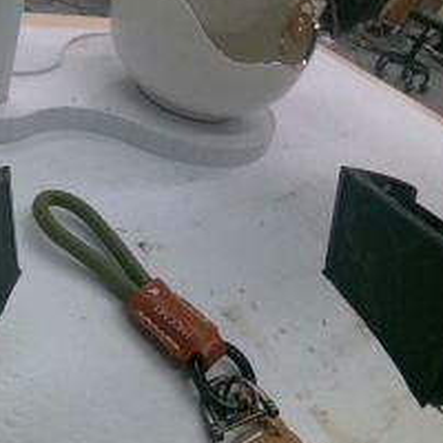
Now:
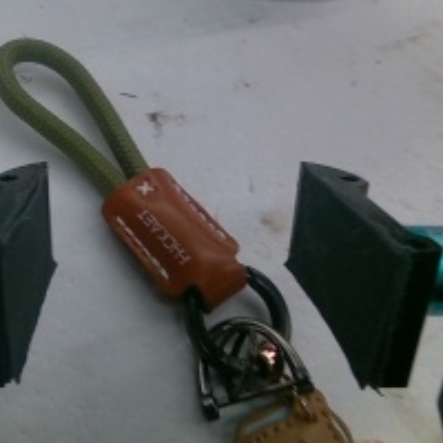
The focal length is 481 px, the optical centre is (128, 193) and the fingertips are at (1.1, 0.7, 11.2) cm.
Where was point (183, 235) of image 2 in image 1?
[184, 320]
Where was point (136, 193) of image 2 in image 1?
[148, 295]
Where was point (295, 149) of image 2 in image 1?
[236, 268]
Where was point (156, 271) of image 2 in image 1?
[170, 345]
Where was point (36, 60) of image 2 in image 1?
[60, 205]
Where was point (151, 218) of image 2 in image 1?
[162, 310]
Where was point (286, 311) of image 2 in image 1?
[252, 371]
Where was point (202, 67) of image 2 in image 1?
[165, 211]
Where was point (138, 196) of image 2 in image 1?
[150, 296]
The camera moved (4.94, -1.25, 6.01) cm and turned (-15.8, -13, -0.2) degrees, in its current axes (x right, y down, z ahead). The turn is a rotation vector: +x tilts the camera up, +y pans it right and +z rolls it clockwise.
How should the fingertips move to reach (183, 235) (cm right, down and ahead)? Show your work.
Same point in image 1: (184, 320)
Lens distortion: small
Corrected for the turn = (184, 320) rotated by (15.8, 13, 0.2) degrees = (296, 187)
Parallax in x = 296 - 183 = 113 px
Pixels from centre = 296 - 128 = 168 px
Depth = (focal length * move right - pixels from centre * move ahead) / parallax = (481 * 4.94 - 168 * 6.01) / 113 = (2376.14 - 1009.68) / 113 = 1366.46 / 113 = 12.1 cm
Right of the camera = (x - centre x) * depth / focal length = (183 - 128) * 12.1 / 481 = 1.4 cm
Down from the camera = (y - centre y) * depth / focal length = (235 - 193) * 12.1 / 481 = 1.1 cm
From the fingertips = (right, down, depth) - fingertips = (1.4, 1.1, 12.1) - (1.1, 0.7, 11.2) = (0.3, 0.4, 0.9) cm
Is that point where the fingertips would close? maybe
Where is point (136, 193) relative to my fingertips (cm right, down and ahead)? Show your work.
Same point in image 1: (148, 295)
Lens distortion: small
Corrected for the turn = (148, 295) rotated by (15.8, 13, 0.2) degrees = (259, 162)
Parallax in x = 259 - 136 = 123 px
Pixels from centre = 259 - 128 = 131 px
Depth = (focal length * move right - pixels from centre * move ahead) / parallax = (481 * 4.94 - 131 * 6.01) / 123 = (2376.14 - 787.31) / 123 = 1588.83 / 123 = 12.9 cm
Right of the camera = (x - centre x) * depth / focal length = (136 - 128) * 12.9 / 481 = 0.2 cm
Down from the camera = (y - centre y) * depth / focal length = (193 - 193) * 12.9 / 481 = 0.0 cm
From the fingertips = (right, down, depth) - fingertips = (0.2, 0.0, 12.9) - (1.1, 0.7, 11.2) = (-0.9, -0.7, 1.7) cm
Is that point where the fingertips would close? no
